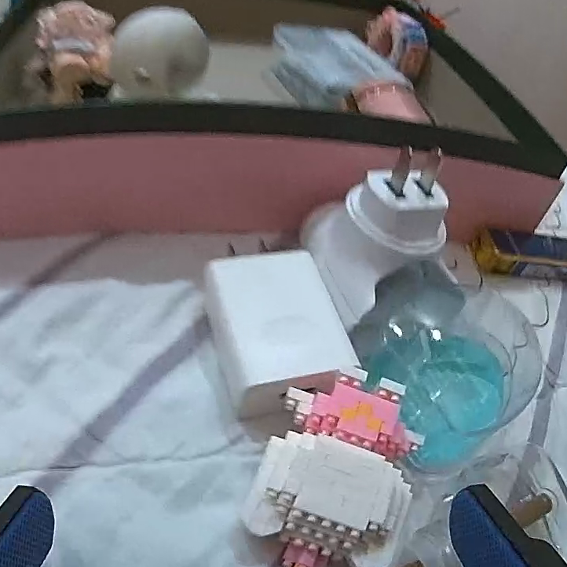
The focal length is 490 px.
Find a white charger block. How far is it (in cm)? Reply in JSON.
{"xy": [279, 334], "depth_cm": 15.0}
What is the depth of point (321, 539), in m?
0.12
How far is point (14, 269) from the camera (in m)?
0.17
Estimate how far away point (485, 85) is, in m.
0.23
